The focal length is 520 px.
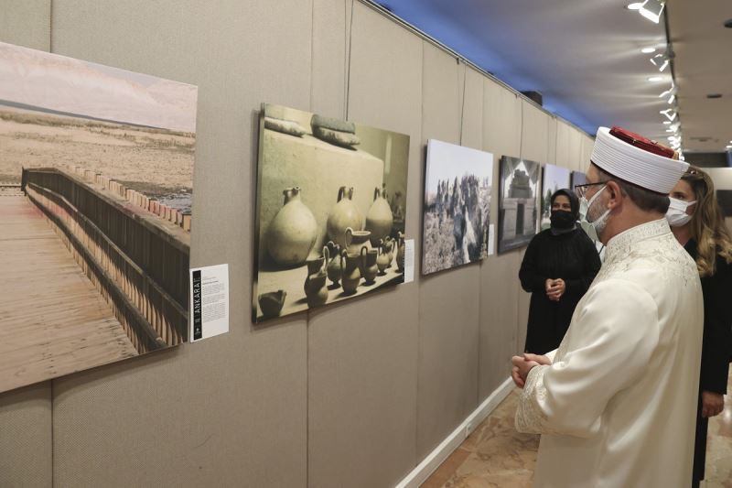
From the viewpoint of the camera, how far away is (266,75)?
79.6 inches

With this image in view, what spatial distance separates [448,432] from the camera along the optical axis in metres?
3.93

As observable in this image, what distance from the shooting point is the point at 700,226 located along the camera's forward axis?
269cm

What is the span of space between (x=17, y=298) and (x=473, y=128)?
11.2 feet

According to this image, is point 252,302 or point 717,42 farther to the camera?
point 717,42

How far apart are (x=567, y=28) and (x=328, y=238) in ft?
10.5

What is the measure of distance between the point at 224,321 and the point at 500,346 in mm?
3685

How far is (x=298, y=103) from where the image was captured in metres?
2.21

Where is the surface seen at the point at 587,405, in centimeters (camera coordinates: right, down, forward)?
(65, 47, 153)

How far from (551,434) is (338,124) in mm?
1512

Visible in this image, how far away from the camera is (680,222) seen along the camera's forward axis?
9.23 ft

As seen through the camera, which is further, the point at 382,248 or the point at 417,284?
the point at 417,284

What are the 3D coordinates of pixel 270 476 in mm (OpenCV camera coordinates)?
(-397, 965, 2164)

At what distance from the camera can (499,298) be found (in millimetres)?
4895

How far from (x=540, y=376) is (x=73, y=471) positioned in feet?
4.61

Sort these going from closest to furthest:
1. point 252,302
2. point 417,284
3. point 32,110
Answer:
1. point 32,110
2. point 252,302
3. point 417,284

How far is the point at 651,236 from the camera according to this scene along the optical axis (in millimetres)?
1665

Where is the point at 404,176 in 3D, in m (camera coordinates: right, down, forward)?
(0.22, -0.39, 2.97)

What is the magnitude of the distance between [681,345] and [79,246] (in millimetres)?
1783

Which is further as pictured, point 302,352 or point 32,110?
point 302,352

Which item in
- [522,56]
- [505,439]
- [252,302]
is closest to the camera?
[252,302]

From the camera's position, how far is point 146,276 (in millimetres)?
1567

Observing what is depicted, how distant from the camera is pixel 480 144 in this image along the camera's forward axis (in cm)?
424
